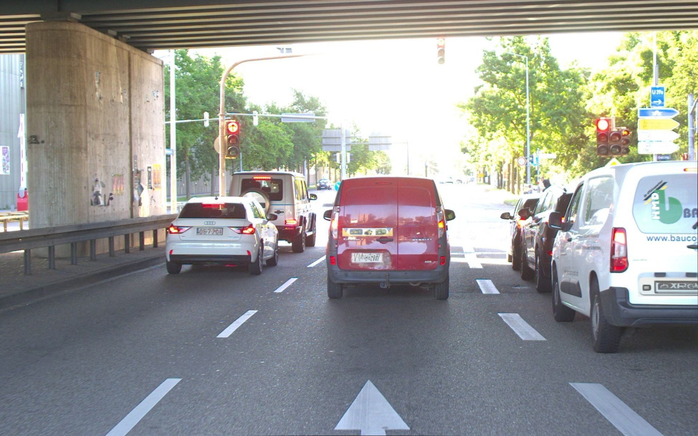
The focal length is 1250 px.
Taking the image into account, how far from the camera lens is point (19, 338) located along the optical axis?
13.0 m

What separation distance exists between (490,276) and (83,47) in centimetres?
936

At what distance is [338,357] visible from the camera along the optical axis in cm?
1185

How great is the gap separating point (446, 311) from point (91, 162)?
11.0 m

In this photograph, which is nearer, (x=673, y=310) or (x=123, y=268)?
(x=673, y=310)

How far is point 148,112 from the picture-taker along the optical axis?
29941 millimetres

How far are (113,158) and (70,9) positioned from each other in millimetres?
3227

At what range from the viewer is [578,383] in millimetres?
10351

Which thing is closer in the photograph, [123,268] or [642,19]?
[123,268]

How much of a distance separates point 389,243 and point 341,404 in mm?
8385

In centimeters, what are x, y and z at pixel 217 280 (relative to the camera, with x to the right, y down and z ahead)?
(-228, 118, 2203)

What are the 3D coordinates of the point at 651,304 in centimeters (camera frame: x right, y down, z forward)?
(275, 81, 1123)

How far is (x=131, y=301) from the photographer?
1746 cm

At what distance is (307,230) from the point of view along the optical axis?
29390 millimetres

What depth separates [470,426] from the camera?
8.34 meters

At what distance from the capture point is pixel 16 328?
13.9 m

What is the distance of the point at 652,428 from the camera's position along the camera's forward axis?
27.4ft

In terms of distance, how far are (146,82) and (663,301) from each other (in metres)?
20.4

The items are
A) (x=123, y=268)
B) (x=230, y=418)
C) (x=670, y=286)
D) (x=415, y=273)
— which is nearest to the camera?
(x=230, y=418)

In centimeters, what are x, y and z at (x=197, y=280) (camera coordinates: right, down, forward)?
(-258, 115, 2155)

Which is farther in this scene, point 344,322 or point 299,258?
point 299,258

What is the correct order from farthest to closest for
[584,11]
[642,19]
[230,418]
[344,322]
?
1. [642,19]
2. [584,11]
3. [344,322]
4. [230,418]

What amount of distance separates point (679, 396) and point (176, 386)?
3952mm
